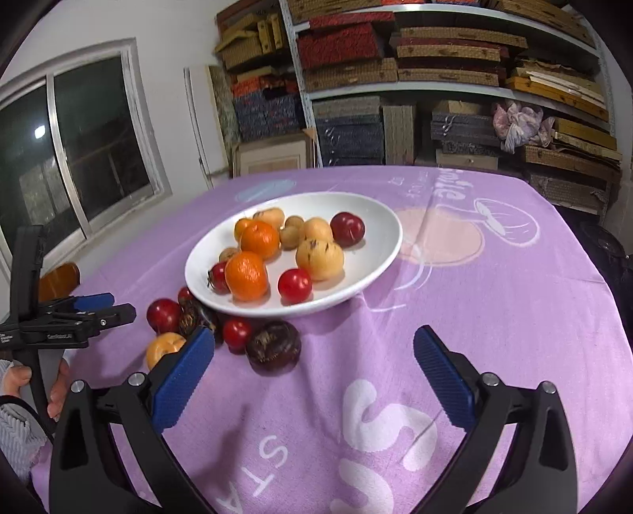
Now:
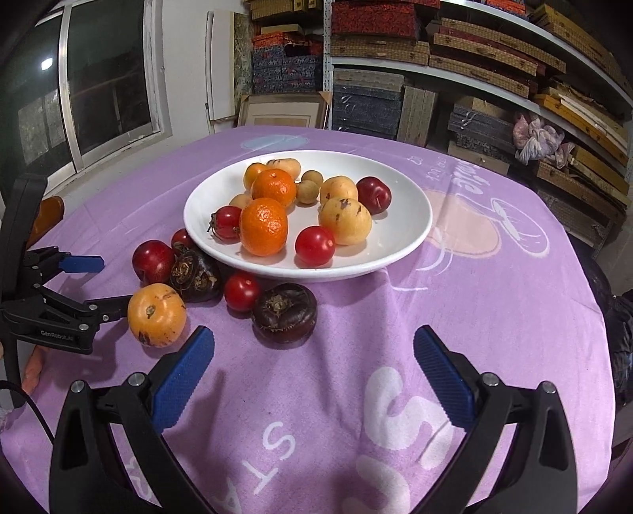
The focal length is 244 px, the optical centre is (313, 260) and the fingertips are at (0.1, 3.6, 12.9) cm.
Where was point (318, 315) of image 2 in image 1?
[302, 344]
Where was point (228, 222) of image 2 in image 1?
[221, 276]
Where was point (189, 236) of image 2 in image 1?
[190, 292]
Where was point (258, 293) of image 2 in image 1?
[250, 332]
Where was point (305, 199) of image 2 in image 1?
[289, 244]
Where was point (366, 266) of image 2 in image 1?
[337, 295]
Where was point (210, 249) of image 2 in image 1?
[207, 301]
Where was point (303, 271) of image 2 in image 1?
[285, 308]
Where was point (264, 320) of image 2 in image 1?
[254, 353]
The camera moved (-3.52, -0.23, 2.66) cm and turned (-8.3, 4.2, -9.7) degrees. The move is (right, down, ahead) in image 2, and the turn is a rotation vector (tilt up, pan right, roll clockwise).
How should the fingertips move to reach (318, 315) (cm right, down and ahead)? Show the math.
Same point in image 1: (302, 344)
Lens distortion: small
Without the rotation = (302, 344) rotated by (8.3, -4.2, 9.7) degrees = (274, 302)
Shift in x = 274 - 318 = -44 px
Pixels from centre = 274 - 313 = -39 px
Depth = (focal length * move right - pixels from centre * move ahead) / shift = (244 * (-3.52) - (-39) * 2.66) / (-44) = (-858.88 - (-103.74)) / (-44) = -755.14 / (-44) = 17.2 cm
Right of the camera = (x - centre x) * depth / focal length = (318 - 313) * 17.2 / 244 = 0.4 cm
Down from the camera = (y - centre y) * depth / focal length = (315 - 260) * 17.2 / 244 = 3.9 cm
Offset = (right, down, depth) - fingertips = (0.4, 3.9, 17.2) - (0.1, 3.6, 12.9) = (0.3, 0.3, 4.3) cm
Between the fingers? no
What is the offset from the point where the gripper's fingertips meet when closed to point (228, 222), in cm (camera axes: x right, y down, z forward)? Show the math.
Same point in image 1: (221, 276)
Lens distortion: small
Without the rotation = (221, 276) rotated by (8.3, -4.2, 9.7) degrees = (201, 223)
Shift in x = 201 - 228 = -27 px
Pixels from centre = 201 - 313 = -112 px
Depth = (focal length * move right - pixels from centre * move ahead) / shift = (244 * (-3.52) - (-112) * 2.66) / (-27) = (-858.88 - (-297.92)) / (-27) = -560.96 / (-27) = 20.8 cm
Right of the camera: about -7.7 cm
Down from the camera: about -3.5 cm
Offset = (right, down, depth) - fingertips = (-7.7, -3.5, 20.8) - (0.1, 3.6, 12.9) = (-7.8, -7.1, 7.9) cm
Between the fingers? no
